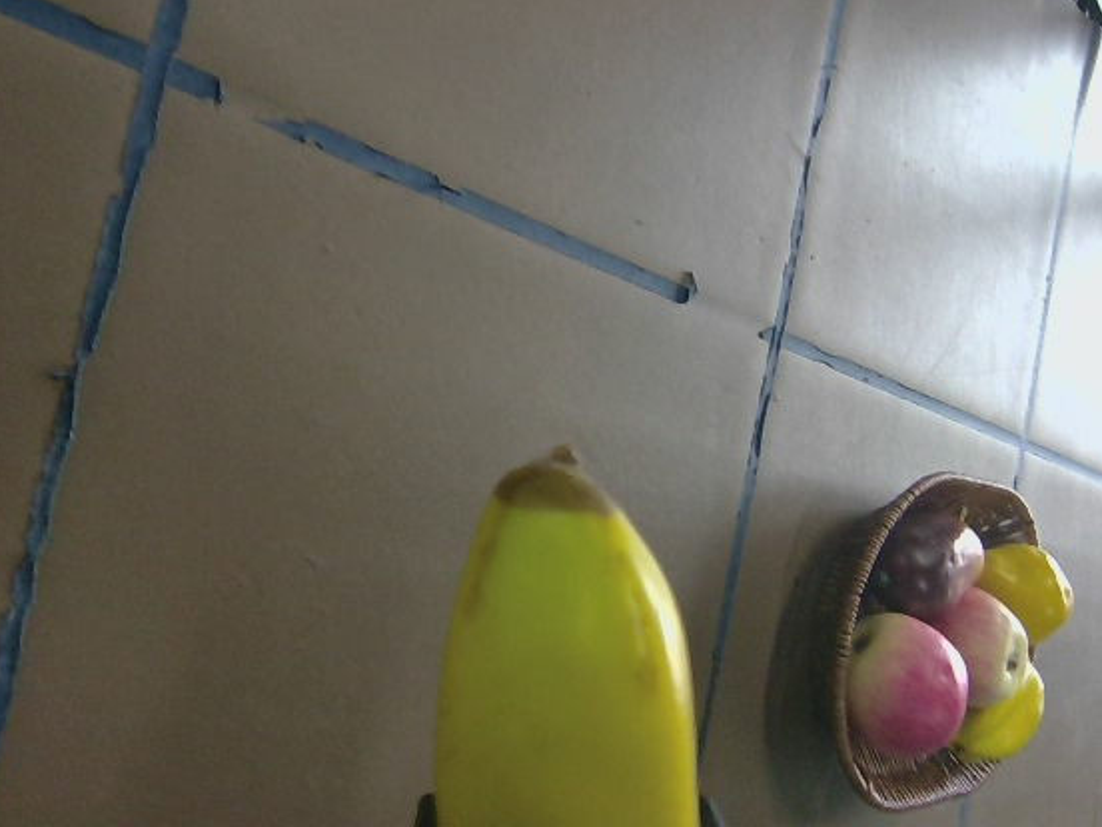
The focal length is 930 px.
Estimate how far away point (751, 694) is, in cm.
58.1
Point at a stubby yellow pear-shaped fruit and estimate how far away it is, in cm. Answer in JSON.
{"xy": [565, 692], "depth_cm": 16.0}
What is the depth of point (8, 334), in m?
0.302
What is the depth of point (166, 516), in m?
0.339
